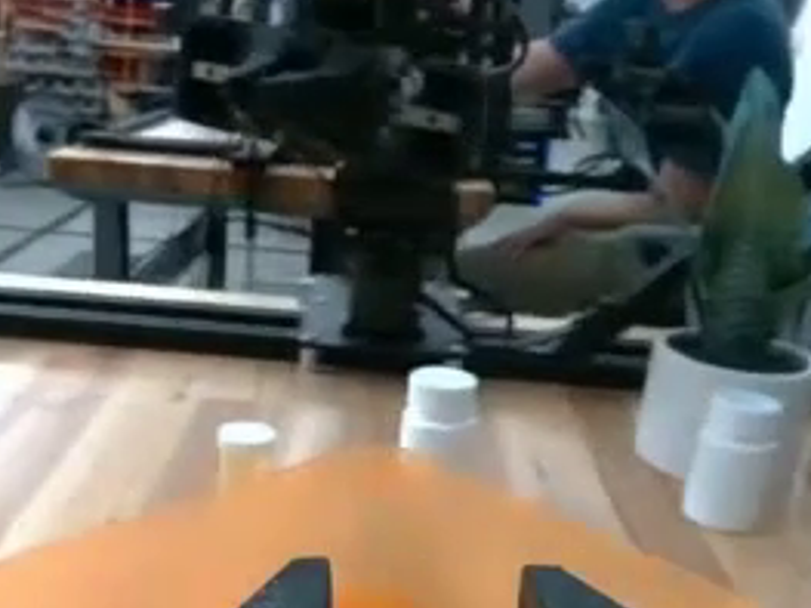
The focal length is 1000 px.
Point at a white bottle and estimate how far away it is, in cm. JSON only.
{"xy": [732, 486], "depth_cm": 54.4}
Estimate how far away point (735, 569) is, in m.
0.514
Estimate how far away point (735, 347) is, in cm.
60.1
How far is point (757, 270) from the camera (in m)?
0.571
